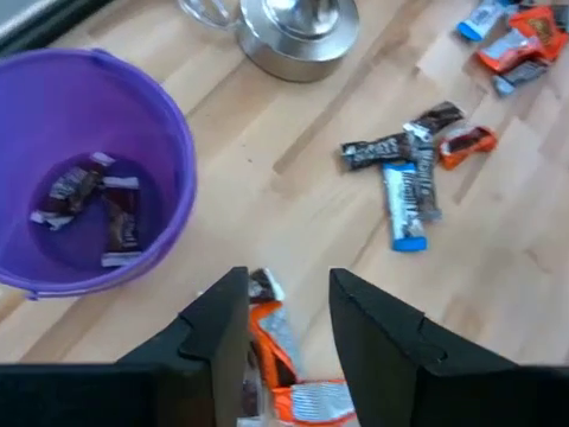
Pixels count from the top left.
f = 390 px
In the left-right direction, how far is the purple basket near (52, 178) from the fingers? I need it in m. Left by 0.180 meters
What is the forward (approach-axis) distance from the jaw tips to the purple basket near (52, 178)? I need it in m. 0.212 meters
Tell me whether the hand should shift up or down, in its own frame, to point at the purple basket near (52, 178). Down
